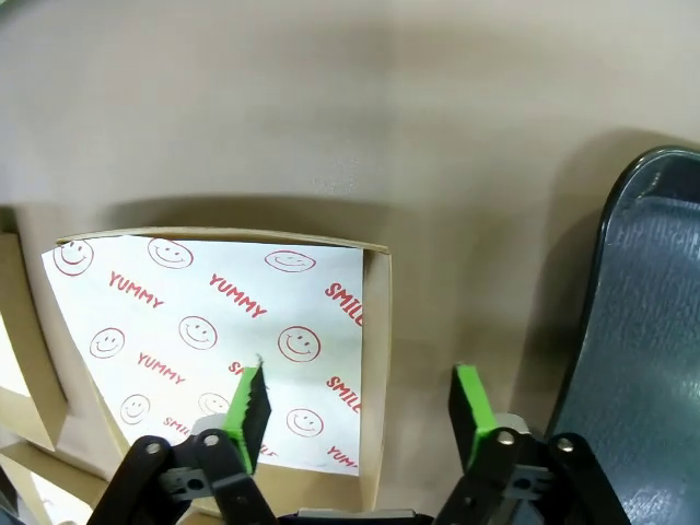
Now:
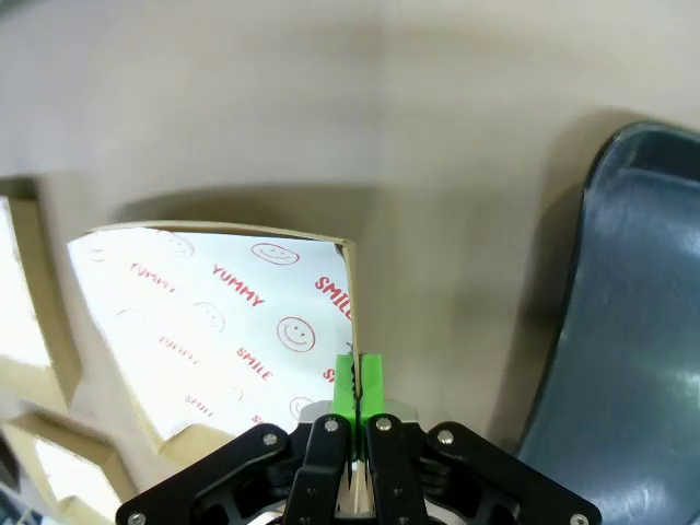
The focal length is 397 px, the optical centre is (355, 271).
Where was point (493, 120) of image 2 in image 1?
[500, 146]
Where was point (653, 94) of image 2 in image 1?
[673, 112]
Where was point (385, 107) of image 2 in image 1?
[378, 133]
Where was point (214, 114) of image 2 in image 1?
[191, 142]
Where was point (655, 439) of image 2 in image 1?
[666, 470]
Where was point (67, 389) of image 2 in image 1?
[50, 424]
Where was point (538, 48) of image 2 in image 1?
[549, 63]
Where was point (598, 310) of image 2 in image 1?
[612, 347]
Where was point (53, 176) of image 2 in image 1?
[31, 206]
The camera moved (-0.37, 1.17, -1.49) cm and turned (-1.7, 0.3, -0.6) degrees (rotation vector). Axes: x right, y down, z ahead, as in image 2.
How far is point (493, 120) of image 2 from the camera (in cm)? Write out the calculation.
Match in image 1: (500, 146)
Lens distortion: too large to triangulate
Depth by eye ≈ 13.7 cm
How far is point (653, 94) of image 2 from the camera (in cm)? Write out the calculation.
Match in image 1: (673, 112)
Lens distortion: too large to triangulate
Depth by eye ≈ 12.2 cm
